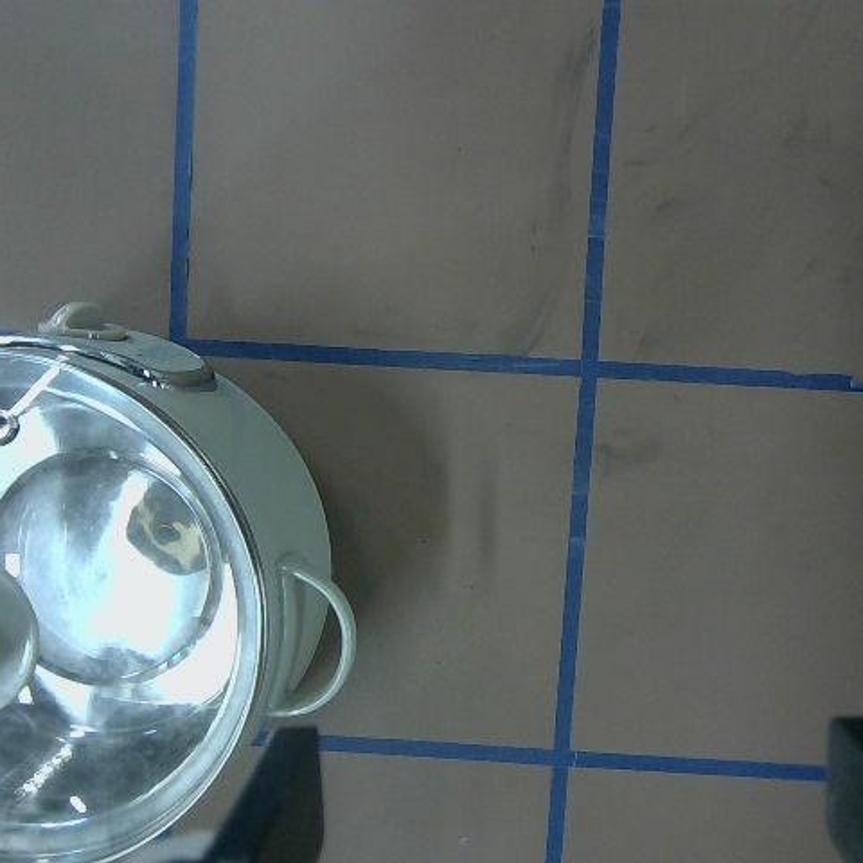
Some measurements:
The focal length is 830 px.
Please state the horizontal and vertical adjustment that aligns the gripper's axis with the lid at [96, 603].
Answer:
Move 22.1 centimeters left and 5.3 centimeters down.
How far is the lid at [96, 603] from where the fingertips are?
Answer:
Around 34.4 centimeters to the lid at [96, 603].
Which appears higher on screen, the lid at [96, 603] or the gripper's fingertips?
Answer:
In the 2D image, the lid at [96, 603] appears higher than the gripper's fingertips.
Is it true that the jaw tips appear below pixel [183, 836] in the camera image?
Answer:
No.
